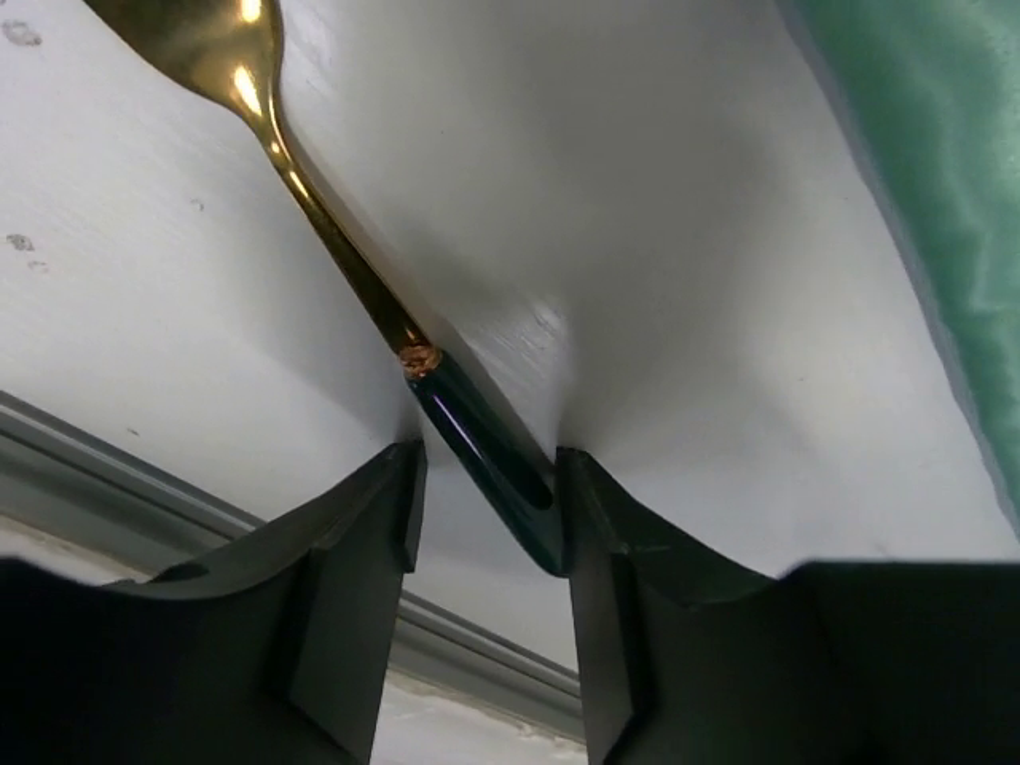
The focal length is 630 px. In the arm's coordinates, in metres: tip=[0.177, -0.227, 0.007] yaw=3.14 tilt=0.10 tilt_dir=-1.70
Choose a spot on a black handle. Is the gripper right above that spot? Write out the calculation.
Black handle: at (515, 486)
Going straight down, the gripper lands at: (484, 458)
Gap right in the image ≈ 0.007 m
Gap up in the image ≈ -0.002 m
Image right, in the arm's axes = (cos(yaw), sin(yaw)) = (cos(3.14), sin(3.14)) = (-1.000, 0.002)
Image up, in the arm's axes = (-sin(yaw), cos(yaw)) = (-0.002, -1.000)
Move = gap right · image right + gap up · image up = 0.007 · (-1.000, 0.002) + (-0.002) · (-0.002, -1.000) = (-0.007, 0.002) m
Goal = tip + move = (0.177, -0.227) + (-0.007, 0.002) = (0.170, -0.225) m
Length of the move = √((-0.007)² + 0.002²) = 0.007 m
Lined up (within 0.02 m)? 0.007 < 0.02, so yes
